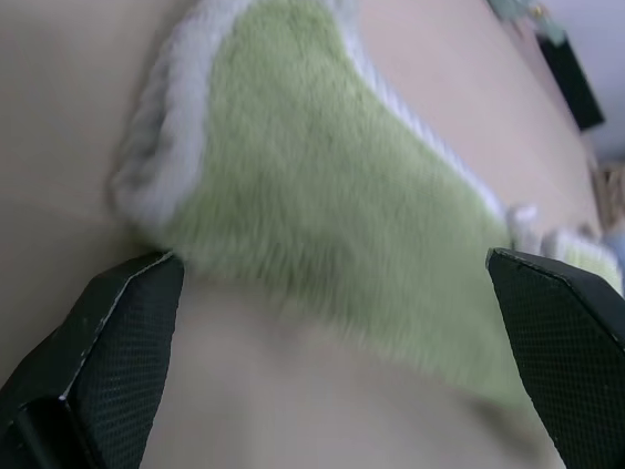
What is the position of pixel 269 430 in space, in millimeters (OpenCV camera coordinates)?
(-10, 47, 104)

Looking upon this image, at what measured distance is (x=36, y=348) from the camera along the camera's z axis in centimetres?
6.0

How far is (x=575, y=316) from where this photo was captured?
0.234 feet

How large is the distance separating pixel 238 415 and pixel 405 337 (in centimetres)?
5.9

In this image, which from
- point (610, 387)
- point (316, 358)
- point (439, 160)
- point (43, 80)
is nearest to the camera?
point (610, 387)

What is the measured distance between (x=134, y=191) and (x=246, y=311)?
0.04 metres

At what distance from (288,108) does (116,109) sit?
0.04m

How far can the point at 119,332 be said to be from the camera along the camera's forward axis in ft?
0.22

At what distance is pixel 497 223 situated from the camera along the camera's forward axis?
0.20 m

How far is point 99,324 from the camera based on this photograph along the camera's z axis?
0.06 metres

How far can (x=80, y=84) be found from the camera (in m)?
0.09

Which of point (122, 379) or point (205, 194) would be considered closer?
point (122, 379)

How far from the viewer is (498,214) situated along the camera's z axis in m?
0.21

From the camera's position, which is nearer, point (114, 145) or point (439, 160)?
point (114, 145)

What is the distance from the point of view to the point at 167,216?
0.09 meters

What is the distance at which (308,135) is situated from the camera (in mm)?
118

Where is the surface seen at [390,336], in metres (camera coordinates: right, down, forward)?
(0.023, 0.030, 0.132)

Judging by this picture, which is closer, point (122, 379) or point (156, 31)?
point (122, 379)

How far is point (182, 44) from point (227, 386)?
8.1 cm

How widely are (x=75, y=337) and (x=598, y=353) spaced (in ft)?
0.25

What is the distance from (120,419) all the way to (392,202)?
0.10m

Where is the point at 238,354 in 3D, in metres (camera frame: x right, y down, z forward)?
(-0.017, 0.028, 0.102)

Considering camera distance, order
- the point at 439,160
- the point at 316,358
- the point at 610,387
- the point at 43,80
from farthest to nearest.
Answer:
the point at 439,160, the point at 316,358, the point at 43,80, the point at 610,387
